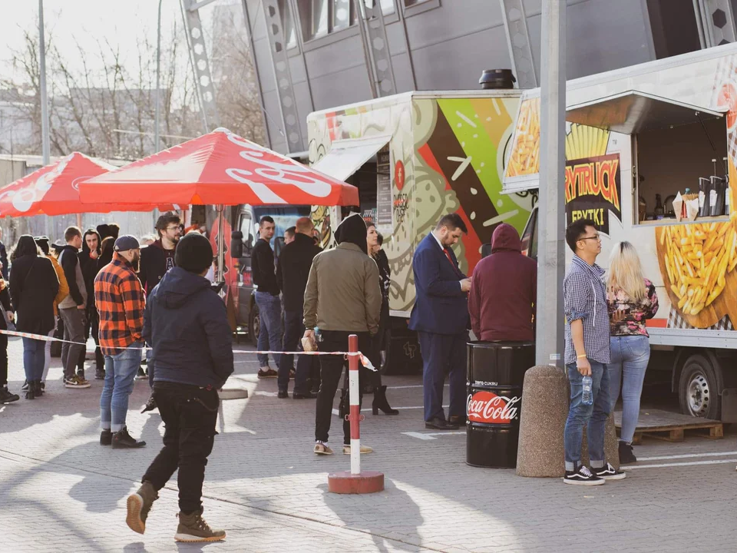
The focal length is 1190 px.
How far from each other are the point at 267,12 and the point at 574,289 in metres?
20.8

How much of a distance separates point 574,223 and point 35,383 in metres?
7.51

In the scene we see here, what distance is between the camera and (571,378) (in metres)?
8.54

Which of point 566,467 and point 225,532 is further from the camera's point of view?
point 566,467

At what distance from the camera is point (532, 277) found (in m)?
9.92

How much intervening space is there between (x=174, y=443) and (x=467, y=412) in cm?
293

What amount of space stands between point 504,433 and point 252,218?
31.0 feet

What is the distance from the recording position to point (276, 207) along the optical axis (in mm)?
17747

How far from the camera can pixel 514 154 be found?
1352 centimetres

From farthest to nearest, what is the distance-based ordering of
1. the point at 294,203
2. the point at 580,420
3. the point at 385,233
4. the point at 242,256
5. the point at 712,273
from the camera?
the point at 242,256 → the point at 385,233 → the point at 294,203 → the point at 712,273 → the point at 580,420

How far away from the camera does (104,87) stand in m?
54.3

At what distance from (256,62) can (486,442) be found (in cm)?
2166

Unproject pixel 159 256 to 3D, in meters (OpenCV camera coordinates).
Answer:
(-2.42, -0.23, 13.73)

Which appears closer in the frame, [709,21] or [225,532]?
[225,532]

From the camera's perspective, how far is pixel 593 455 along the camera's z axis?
865 centimetres

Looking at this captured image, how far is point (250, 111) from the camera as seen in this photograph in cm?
4956

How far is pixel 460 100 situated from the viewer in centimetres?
1426

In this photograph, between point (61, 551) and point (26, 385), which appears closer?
point (61, 551)

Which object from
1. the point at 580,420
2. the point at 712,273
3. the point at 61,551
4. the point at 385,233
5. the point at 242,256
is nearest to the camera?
the point at 61,551

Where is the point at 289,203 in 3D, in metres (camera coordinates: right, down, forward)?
(-0.81, -0.75, 12.19)

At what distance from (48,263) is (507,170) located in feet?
17.4

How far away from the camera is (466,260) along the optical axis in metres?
14.2

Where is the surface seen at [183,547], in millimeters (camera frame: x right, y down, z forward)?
(-1073, 1573, 6887)
